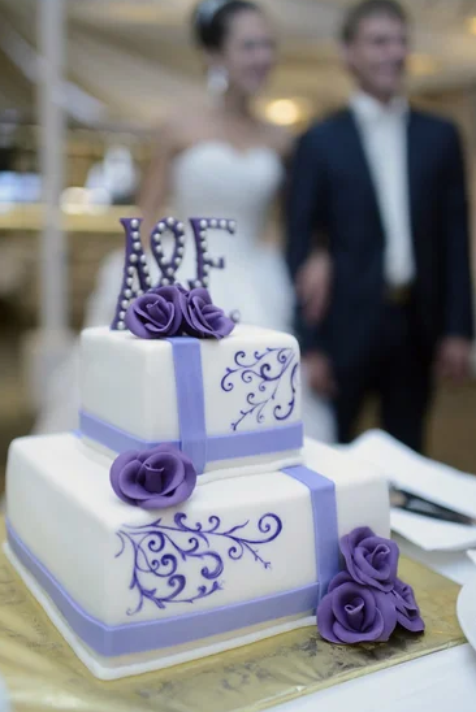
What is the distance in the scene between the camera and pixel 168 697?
0.73 metres

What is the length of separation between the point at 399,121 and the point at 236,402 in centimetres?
153

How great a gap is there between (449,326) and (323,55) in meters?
5.16

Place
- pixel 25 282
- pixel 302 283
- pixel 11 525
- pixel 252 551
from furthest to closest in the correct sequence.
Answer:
pixel 25 282 → pixel 302 283 → pixel 11 525 → pixel 252 551

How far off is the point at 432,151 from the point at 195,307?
4.77 ft

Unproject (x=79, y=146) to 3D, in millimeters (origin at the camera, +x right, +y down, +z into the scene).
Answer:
(-1657, -2202, 7886)

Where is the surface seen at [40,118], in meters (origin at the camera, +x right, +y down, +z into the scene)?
(-1.16, -1.40, 4.43)

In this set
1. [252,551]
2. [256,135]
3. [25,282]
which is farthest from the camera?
[25,282]

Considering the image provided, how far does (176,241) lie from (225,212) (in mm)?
1583

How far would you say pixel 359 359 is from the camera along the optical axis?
7.14 ft

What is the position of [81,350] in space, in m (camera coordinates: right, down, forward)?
(-0.22, -0.01, 1.04)

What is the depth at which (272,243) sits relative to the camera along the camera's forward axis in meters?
2.81

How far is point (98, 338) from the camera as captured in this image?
98cm

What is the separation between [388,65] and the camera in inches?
84.4

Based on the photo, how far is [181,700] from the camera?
73 cm

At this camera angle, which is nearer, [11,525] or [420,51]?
[11,525]

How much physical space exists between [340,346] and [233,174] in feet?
2.38

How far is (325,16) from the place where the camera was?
476cm

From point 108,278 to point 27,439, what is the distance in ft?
5.41

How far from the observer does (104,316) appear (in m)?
2.62

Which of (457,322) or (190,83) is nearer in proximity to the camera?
(457,322)

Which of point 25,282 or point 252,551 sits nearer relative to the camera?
point 252,551

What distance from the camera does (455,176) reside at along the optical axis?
2177mm
